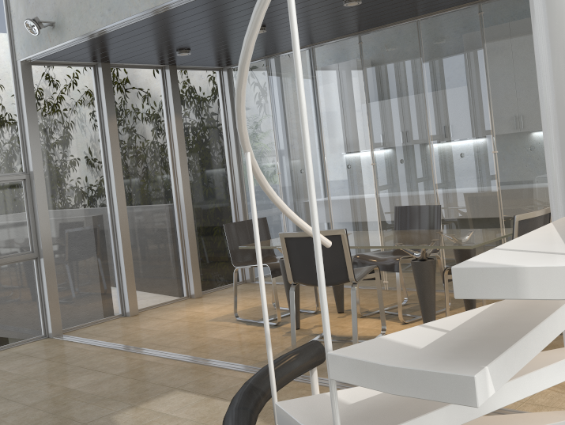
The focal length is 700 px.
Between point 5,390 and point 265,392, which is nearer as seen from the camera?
point 265,392

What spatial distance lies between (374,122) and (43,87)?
3.37 meters

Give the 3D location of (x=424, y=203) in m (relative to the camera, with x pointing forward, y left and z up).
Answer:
(7.03, -1.41, 0.10)

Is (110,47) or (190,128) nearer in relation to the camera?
(110,47)

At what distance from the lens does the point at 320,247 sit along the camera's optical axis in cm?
156

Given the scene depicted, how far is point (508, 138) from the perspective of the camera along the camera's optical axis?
20.8 ft

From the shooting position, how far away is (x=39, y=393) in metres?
4.96

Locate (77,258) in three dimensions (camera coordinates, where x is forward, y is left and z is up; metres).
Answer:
(7.11, 2.09, -0.47)

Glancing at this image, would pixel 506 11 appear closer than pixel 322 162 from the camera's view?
Yes

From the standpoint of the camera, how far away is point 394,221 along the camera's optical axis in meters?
6.59

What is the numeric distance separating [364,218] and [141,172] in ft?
8.20

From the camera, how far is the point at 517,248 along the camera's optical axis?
1.44 metres

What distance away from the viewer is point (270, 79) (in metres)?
8.13

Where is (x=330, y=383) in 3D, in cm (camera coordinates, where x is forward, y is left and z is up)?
(158, -11, -38)

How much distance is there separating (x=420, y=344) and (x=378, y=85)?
19.3 feet

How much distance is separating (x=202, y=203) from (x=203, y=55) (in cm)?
180

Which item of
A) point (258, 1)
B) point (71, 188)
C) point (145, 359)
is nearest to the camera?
point (258, 1)

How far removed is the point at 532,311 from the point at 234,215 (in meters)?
7.14

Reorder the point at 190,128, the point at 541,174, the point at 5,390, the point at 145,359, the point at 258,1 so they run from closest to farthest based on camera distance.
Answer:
1. the point at 258,1
2. the point at 5,390
3. the point at 145,359
4. the point at 541,174
5. the point at 190,128

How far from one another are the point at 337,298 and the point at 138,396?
241 centimetres

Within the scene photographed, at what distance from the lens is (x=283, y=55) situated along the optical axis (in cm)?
797

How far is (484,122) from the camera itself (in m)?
6.46

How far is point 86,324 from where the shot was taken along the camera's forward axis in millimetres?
7157
